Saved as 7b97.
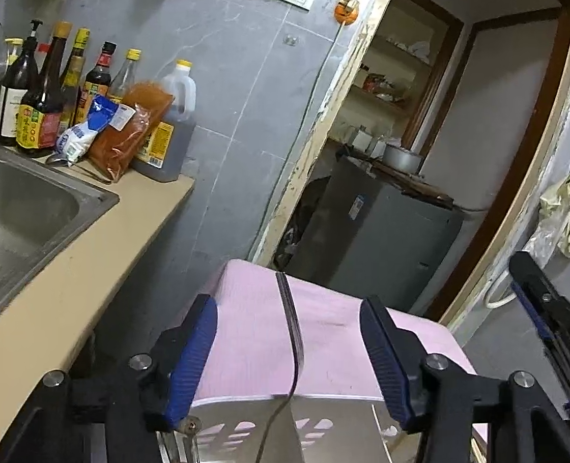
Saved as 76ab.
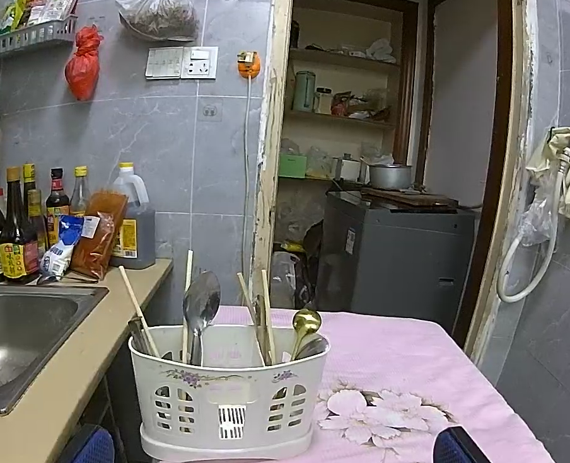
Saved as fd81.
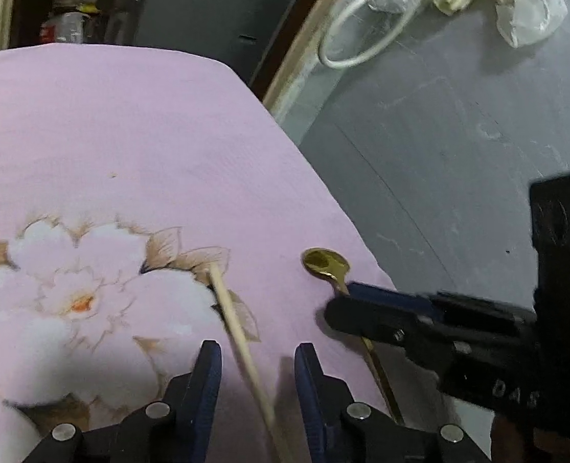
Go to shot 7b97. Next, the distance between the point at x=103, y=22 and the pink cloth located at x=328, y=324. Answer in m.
Approximately 0.804 m.
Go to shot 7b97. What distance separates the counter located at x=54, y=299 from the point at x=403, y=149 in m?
Looks like 1.493 m.
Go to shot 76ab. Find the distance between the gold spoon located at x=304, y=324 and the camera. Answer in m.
0.378 m or so.
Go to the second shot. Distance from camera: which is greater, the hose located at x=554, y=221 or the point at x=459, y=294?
The point at x=459, y=294 is deeper.
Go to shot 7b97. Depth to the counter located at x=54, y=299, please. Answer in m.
0.248 m, roughly.
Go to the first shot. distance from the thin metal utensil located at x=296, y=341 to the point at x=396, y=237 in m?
Roughly 0.959 m.
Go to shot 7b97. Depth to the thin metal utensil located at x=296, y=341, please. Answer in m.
Roughly 0.367 m from the viewpoint.
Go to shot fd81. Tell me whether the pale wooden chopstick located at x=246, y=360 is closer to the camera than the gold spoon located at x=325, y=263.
yep
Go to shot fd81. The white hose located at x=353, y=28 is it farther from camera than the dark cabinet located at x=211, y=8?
nope
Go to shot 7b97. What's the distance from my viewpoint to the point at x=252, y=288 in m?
0.434 m or so.
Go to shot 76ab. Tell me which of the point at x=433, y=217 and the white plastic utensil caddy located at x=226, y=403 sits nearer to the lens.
the white plastic utensil caddy located at x=226, y=403
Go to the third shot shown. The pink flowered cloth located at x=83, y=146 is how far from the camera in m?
About 0.153 m.
